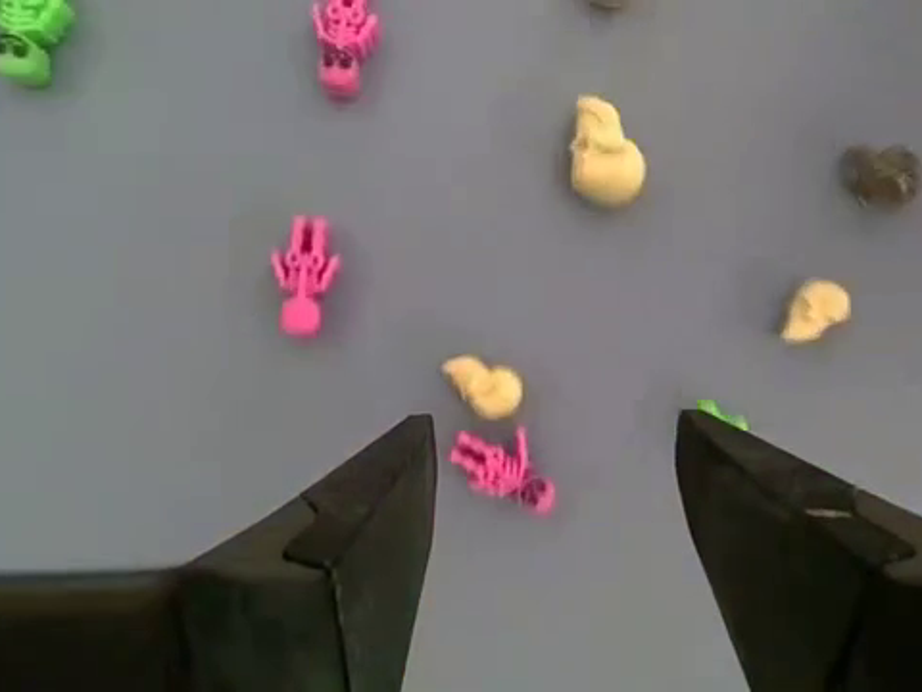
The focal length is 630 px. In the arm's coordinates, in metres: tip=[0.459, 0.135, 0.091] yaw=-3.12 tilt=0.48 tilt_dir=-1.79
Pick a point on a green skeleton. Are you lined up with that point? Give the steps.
Green skeleton: pixel (33, 31)
Where the gripper would land: (493, 431)
Offset right in the picture ≈ -0.130 m
Offset up in the picture ≈ 0.110 m
Picture right, in the arm's axes = (cos(yaw), sin(yaw)) = (cos(-3.12), sin(-3.12)) = (-1.000, -0.022)
Picture up, in the arm's axes = (-sin(yaw), cos(yaw)) = (0.022, -1.000)
Move = offset right × picture right + offset up × picture up = -0.130 × (-1.000, -0.022) + 0.110 × (0.022, -1.000) = (0.132, -0.107) m
New position = tip + move = (0.459, 0.135) + (0.132, -0.107) = (0.591, 0.028) m
Distance to move = √(0.132² + (-0.107)²) = 0.170 m
Lined up (within 0.02 m)? 0.170 ≥ 0.02, so no
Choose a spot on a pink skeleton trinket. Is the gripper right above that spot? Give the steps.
Pink skeleton trinket: pixel (302, 268)
Where the gripper would land: (493, 431)
Offset right in the picture ≈ -0.057 m
Offset up in the picture ≈ 0.046 m
Picture right, in the arm's axes = (cos(yaw), sin(yaw)) = (cos(-3.12), sin(-3.12)) = (-1.000, -0.022)
Picture up, in the arm's axes = (-sin(yaw), cos(yaw)) = (0.022, -1.000)
Move = offset right × picture right + offset up × picture up = -0.057 × (-1.000, -0.022) + 0.046 × (0.022, -1.000) = (0.058, -0.045) m
New position = tip + move = (0.459, 0.135) + (0.058, -0.045) = (0.517, 0.090) m
Distance to move = √(0.058² + (-0.045)²) = 0.073 m
Lined up (within 0.02 m)? 0.073 ≥ 0.02, so no
